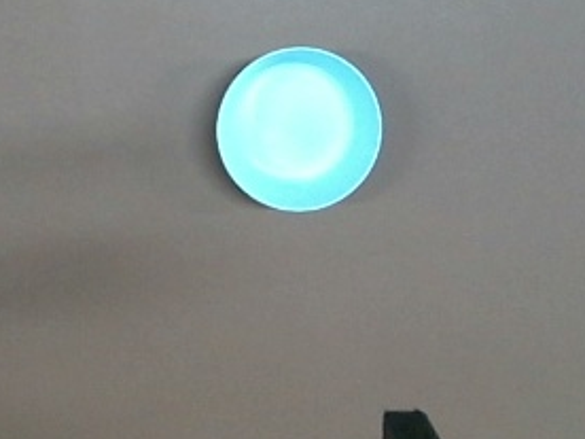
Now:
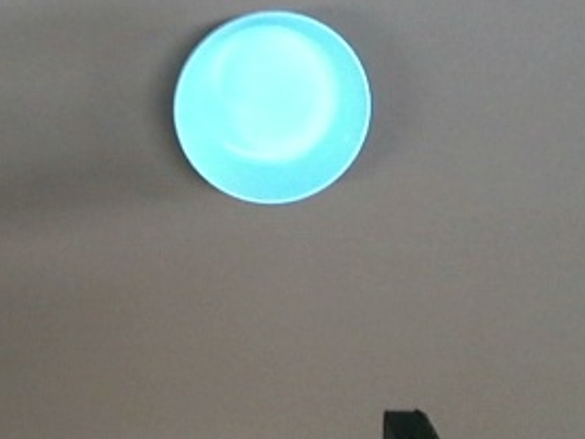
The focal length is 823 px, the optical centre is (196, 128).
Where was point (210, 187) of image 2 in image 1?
[241, 193]
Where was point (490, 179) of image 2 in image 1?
[481, 204]
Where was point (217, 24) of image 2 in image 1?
[254, 57]
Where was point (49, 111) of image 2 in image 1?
[107, 126]
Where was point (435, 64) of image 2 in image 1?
[435, 103]
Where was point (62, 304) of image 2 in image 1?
[104, 300]
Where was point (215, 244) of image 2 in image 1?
[241, 252]
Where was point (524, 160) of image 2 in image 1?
[510, 189]
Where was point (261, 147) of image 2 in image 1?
[286, 166]
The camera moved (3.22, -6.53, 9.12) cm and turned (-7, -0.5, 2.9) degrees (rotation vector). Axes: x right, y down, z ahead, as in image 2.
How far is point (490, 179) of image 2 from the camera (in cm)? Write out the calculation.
In image 1: (481, 204)
Lens distortion: small
Corrected for the turn = (481, 204) rotated by (7, 0.5, -2.9) degrees = (489, 89)
Disparity in y = 89 − 179 = -90 px
Pixels from centre = 89 − 128 = -39 px
Depth = (focal length × move down − pixels from centre × move ahead) ÷ disparity = (823 × (-6.53) − (-39) × 9.12) ÷ (-90) = (-5374.19 − (-355.68)) ÷ (-90) = -5018.51 ÷ (-90) = 55.8 cm
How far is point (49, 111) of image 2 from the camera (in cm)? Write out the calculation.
In image 1: (107, 126)
Lens distortion: small
Corrected for the turn = (107, 126) rotated by (7, 0.5, -2.9) degrees = (111, 29)
Disparity in y = 29 − 111 = -82 px
Pixels from centre = 29 − 128 = -99 px
Depth = (focal length × move down − pixels from centre × move ahead) ÷ disparity = (823 × (-6.53) − (-99) × 9.12) ÷ (-82) = (-5374.19 − (-902.88)) ÷ (-82) = -4471.31 ÷ (-82) = 54.5 cm
